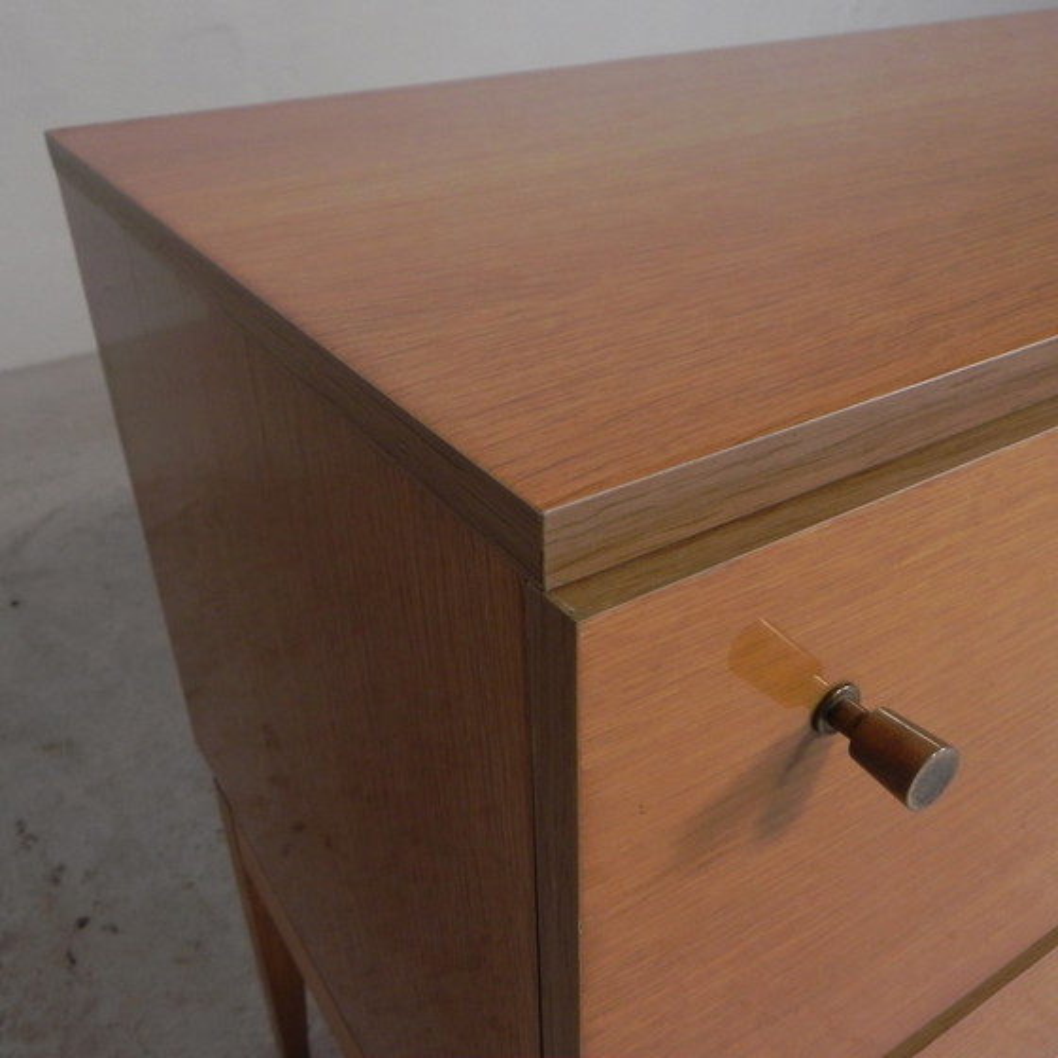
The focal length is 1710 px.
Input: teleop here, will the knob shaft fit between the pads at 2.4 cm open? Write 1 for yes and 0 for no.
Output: 1
